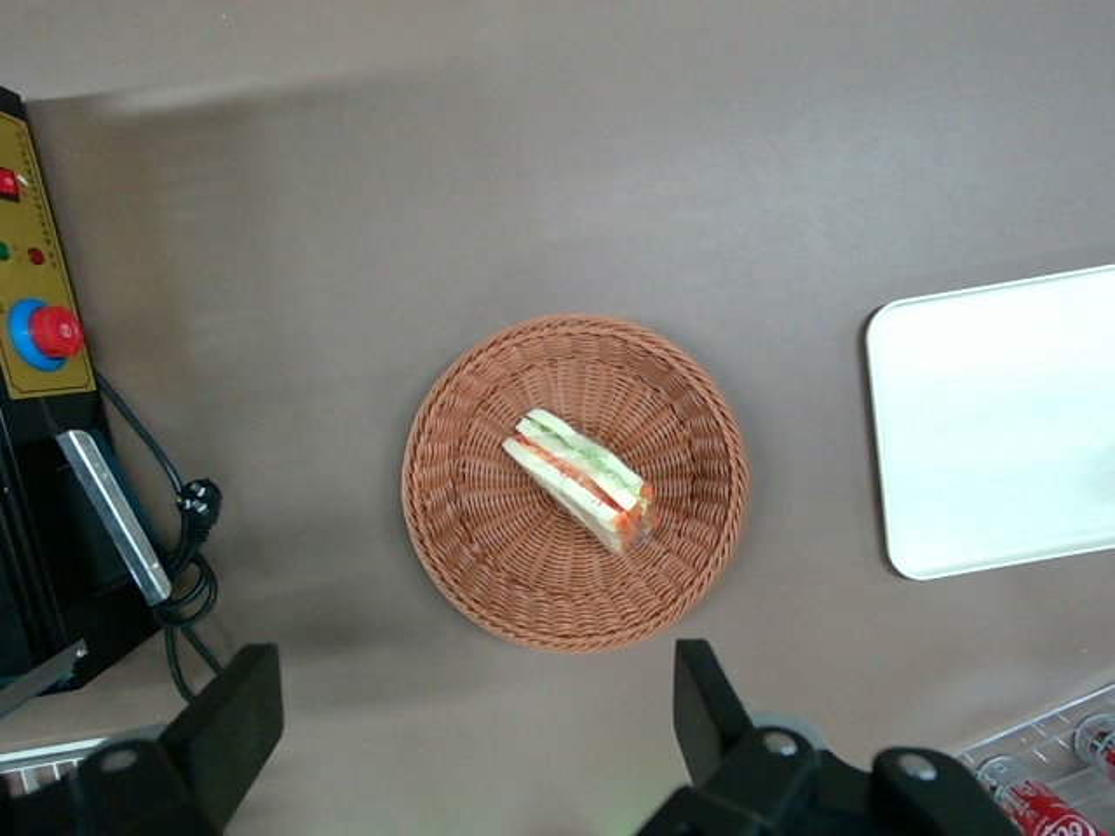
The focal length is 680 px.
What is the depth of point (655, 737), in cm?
66.5
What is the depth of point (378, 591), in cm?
64.1
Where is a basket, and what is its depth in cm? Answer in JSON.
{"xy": [464, 539], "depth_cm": 61.5}
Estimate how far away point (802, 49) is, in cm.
58.4
